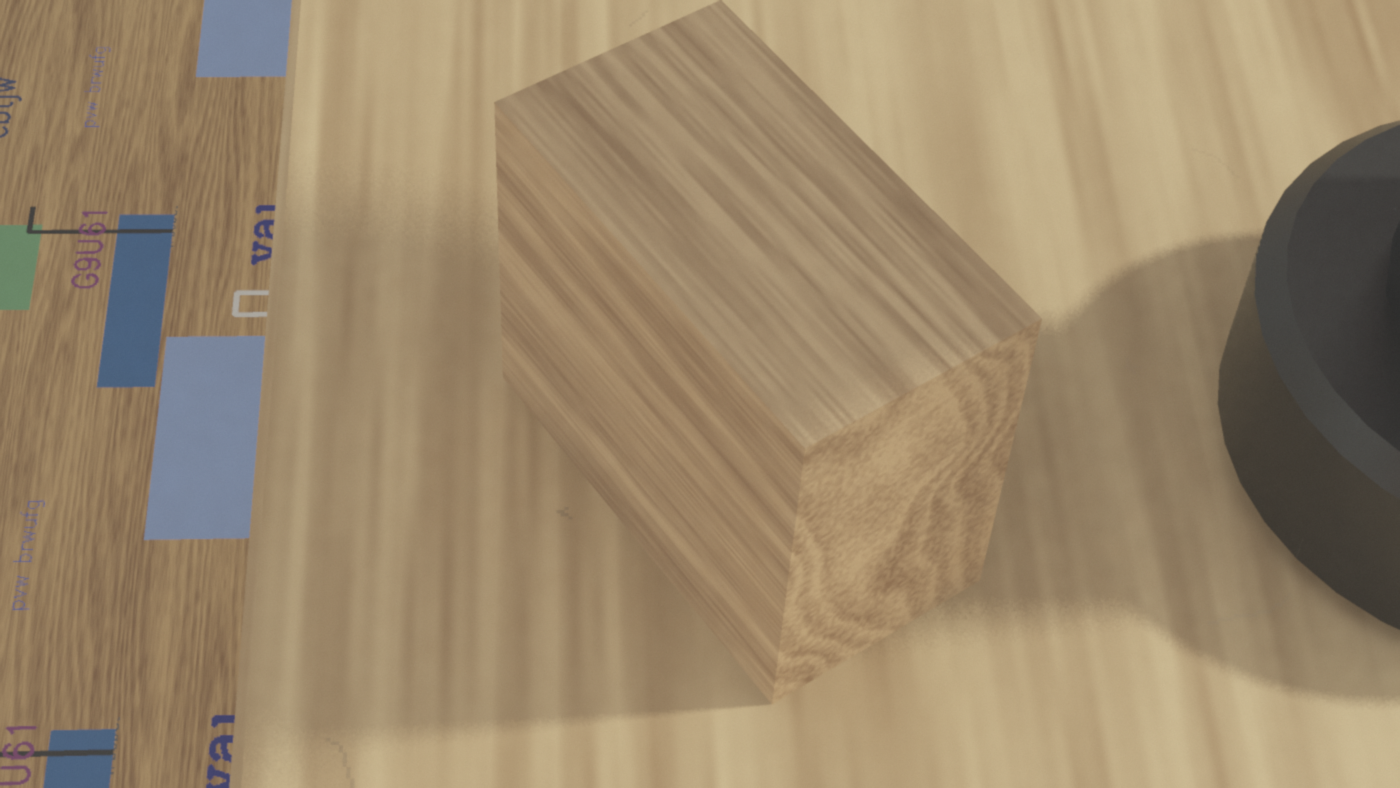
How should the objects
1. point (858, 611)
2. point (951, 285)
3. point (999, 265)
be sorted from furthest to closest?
point (999, 265)
point (858, 611)
point (951, 285)

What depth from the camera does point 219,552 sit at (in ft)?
3.624

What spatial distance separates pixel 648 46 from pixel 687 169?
0.025 meters

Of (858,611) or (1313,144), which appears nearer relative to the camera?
(858,611)

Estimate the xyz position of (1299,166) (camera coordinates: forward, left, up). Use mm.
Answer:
(434, -107, 41)

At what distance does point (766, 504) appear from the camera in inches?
12.95

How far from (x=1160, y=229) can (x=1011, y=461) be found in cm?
6.0

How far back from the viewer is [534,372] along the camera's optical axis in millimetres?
383

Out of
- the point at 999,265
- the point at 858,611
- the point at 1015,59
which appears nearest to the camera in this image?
the point at 858,611

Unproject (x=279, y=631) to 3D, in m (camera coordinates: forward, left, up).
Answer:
(0.364, 0.063, -0.036)

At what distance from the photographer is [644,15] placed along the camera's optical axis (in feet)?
1.481

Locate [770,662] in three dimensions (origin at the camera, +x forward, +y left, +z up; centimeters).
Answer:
(35.3, -1.0, -3.9)

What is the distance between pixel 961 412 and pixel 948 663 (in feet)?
0.169

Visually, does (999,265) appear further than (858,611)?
Yes

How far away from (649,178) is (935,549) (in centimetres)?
7.0

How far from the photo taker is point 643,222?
1.095 ft

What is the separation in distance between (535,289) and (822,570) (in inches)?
2.53

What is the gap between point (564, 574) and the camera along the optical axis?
373 mm

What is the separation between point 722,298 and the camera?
32.6 centimetres

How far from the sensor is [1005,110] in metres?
0.440

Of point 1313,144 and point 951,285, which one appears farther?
point 1313,144

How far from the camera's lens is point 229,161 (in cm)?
125.6

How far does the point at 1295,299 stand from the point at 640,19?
0.142 metres
